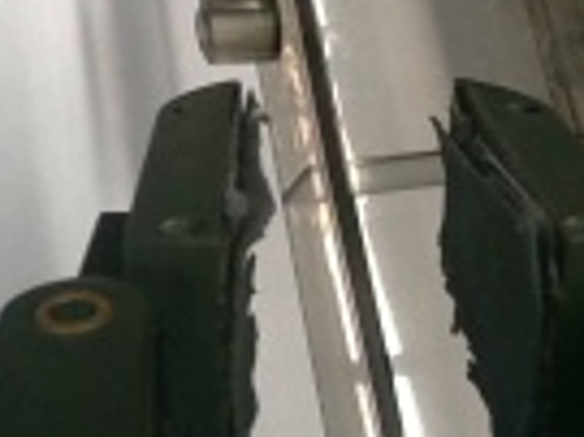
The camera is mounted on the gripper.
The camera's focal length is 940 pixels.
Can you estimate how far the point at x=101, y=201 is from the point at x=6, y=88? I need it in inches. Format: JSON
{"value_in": 1.1}
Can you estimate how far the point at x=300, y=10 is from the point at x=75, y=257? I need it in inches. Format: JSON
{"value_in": 3.0}
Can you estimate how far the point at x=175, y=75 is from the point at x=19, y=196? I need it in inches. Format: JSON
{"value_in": 1.5}
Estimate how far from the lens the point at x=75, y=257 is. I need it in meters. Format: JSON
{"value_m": 0.166}
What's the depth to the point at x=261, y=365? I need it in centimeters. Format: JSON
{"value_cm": 17.1}
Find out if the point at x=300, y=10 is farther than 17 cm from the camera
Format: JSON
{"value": false}
